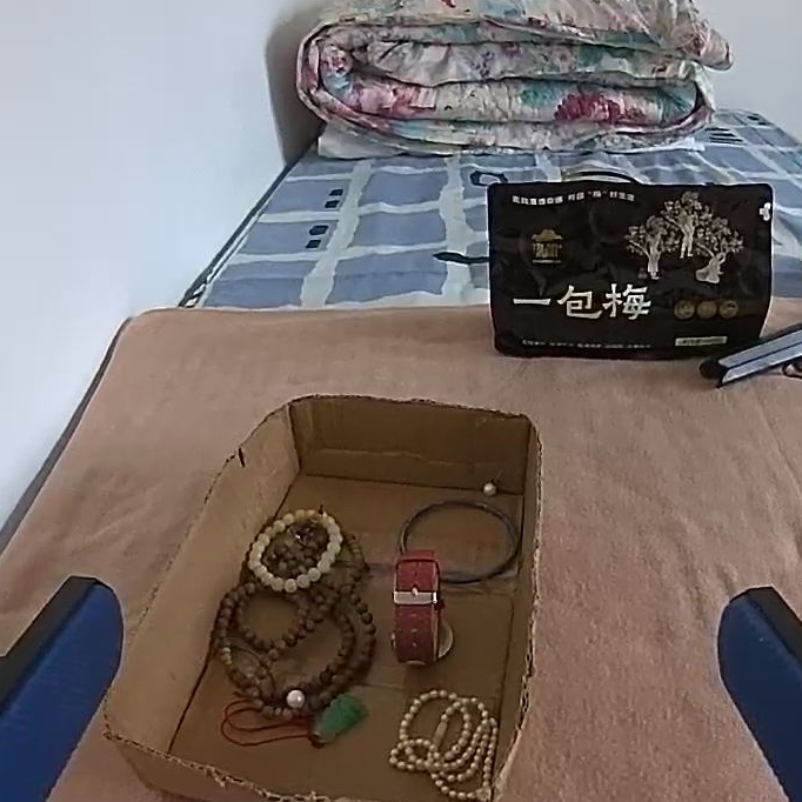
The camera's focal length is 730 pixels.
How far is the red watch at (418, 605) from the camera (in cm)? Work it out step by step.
Actual size ~ 5.6 cm
Edges: (418, 550), (418, 665)
Size in the image = 665 - 550 = 115 px
Depth = focal length * actual size / size in the image = 730 * 5.6 / 115 = 35.5 cm
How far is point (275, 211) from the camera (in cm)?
102.7
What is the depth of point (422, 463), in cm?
46.9
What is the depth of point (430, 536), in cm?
43.1
